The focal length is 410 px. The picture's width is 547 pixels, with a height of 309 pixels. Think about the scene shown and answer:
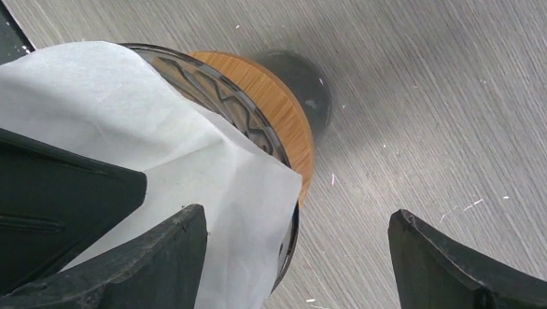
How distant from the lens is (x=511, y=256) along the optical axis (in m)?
0.314

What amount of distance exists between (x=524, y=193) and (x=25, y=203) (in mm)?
321

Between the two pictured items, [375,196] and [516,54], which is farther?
[375,196]

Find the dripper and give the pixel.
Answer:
[223,105]

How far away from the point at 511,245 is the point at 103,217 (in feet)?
1.013

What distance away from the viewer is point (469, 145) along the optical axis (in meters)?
0.300

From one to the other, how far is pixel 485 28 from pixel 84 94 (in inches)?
10.34

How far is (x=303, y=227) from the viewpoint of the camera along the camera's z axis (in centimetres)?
35.7

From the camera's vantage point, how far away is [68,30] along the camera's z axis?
0.364 metres

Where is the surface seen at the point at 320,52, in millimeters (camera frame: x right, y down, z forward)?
(37, -78, 312)

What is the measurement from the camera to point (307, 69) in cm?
31.7

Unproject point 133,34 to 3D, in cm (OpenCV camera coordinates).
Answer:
(-11.5, -10.0, 34.9)

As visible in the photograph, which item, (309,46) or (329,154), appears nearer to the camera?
(309,46)

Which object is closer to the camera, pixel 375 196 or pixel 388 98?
pixel 388 98

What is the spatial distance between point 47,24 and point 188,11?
13.4cm

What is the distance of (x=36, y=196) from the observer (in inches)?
4.99

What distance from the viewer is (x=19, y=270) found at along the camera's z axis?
4.82 inches

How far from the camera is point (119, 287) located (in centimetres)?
8.1
